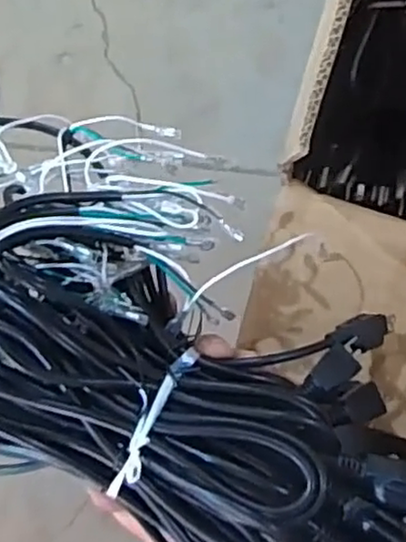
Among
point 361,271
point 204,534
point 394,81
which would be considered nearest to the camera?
point 204,534

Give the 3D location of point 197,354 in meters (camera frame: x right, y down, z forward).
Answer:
(-0.004, 0.054, 0.443)

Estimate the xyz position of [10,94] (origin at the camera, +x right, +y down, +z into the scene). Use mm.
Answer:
(-448, -412, 1543)

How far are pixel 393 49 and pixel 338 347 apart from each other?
0.980ft

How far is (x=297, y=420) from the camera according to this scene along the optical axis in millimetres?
411

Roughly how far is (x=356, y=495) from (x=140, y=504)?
0.401ft

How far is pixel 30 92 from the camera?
1.54 meters

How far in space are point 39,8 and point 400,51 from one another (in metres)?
1.15

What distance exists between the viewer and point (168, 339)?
1.476 feet

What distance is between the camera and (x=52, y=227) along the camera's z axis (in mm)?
402

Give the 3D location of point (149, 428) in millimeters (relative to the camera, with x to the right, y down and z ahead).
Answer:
(-29, 87, 383)

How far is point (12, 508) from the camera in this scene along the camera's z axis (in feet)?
5.59

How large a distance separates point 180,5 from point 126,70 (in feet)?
0.62

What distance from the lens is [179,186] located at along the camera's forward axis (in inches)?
17.29

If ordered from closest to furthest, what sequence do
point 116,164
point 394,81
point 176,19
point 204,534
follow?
point 204,534 < point 116,164 < point 394,81 < point 176,19

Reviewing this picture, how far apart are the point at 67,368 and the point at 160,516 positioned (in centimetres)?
9.9

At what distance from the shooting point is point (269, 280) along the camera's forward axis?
55.1 cm

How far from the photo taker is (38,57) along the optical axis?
1.52 meters

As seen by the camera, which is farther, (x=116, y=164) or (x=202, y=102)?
(x=202, y=102)

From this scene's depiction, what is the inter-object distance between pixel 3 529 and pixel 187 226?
1.50 metres

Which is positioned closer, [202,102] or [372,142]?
[372,142]

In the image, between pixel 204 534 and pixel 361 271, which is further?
pixel 361 271

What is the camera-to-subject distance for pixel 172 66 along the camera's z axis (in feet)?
4.83
